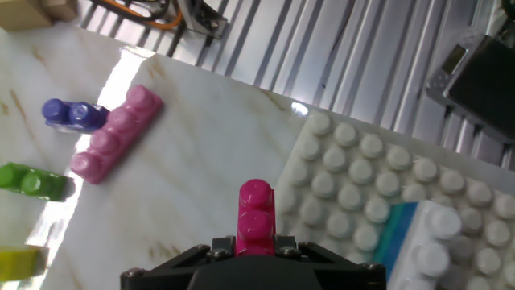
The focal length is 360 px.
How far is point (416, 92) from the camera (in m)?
0.464
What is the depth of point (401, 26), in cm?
48.2
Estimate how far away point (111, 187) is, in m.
0.433
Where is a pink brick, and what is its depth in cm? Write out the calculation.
Position in the image: (129, 118)
Opposite edges: (81, 175), (152, 92)
Size in pixels = √((152 − 81)² + (175 − 92)²) = 109 px
True size ≈ 12.1 cm
Depth = focal length × true size / size in pixels = 360 × 12.1 / 109 = 40.0 cm
